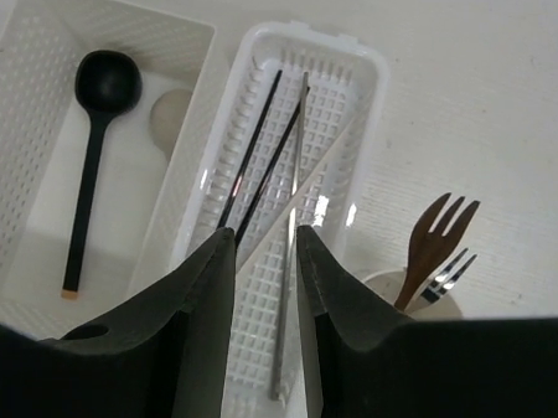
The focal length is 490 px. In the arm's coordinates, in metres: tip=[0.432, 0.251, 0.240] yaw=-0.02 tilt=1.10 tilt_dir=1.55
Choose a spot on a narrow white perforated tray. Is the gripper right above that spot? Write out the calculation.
Narrow white perforated tray: pixel (347, 72)
Spot straight below the gripper: (275, 267)
Gap right in the image ≈ 0.054 m
Gap up in the image ≈ 0.138 m
Image right, in the arm's axes = (cos(yaw), sin(yaw)) = (cos(-0.02), sin(-0.02)) = (1.000, -0.020)
Image up, in the arm's axes = (-sin(yaw), cos(yaw)) = (0.020, 1.000)
Move = gap right × image right + gap up × image up = 0.054 × (1.000, -0.020) + 0.138 × (0.020, 1.000) = (0.057, 0.137) m
Goal = tip + move = (0.432, 0.251) + (0.057, 0.137) = (0.489, 0.388) m
Length of the move = √(0.057² + 0.137²) = 0.148 m
Lined up (within 0.02 m)? 0.148 ≥ 0.02, so no
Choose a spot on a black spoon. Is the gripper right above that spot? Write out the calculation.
Black spoon: pixel (108, 75)
Spot straight below the gripper: (275, 267)
Gap right in the image ≈ -0.116 m
Gap up in the image ≈ 0.132 m
Image right, in the arm's axes = (cos(yaw), sin(yaw)) = (cos(-0.02), sin(-0.02)) = (1.000, -0.020)
Image up, in the arm's axes = (-sin(yaw), cos(yaw)) = (0.020, 1.000)
Move = gap right × image right + gap up × image up = -0.116 × (1.000, -0.020) + 0.132 × (0.020, 1.000) = (-0.113, 0.134) m
Goal = tip + move = (0.432, 0.251) + (-0.113, 0.134) = (0.319, 0.385) m
Length of the move = √((-0.113)² + 0.134²) = 0.175 m
Lined up (within 0.02 m)? 0.175 ≥ 0.02, so no
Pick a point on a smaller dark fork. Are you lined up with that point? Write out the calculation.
Smaller dark fork: pixel (433, 246)
Spot straight below the gripper: (275, 267)
Gap right in the image ≈ 0.083 m
Gap up in the image ≈ 0.006 m
Image right, in the arm's axes = (cos(yaw), sin(yaw)) = (cos(-0.02), sin(-0.02)) = (1.000, -0.020)
Image up, in the arm's axes = (-sin(yaw), cos(yaw)) = (0.020, 1.000)
Move = gap right × image right + gap up × image up = 0.083 × (1.000, -0.020) + 0.006 × (0.020, 1.000) = (0.083, 0.004) m
Goal = tip + move = (0.432, 0.251) + (0.083, 0.004) = (0.515, 0.255) m
Length of the move = √(0.083² + 0.004²) = 0.083 m
Lined up (within 0.02 m)? 0.083 ≥ 0.02, so no
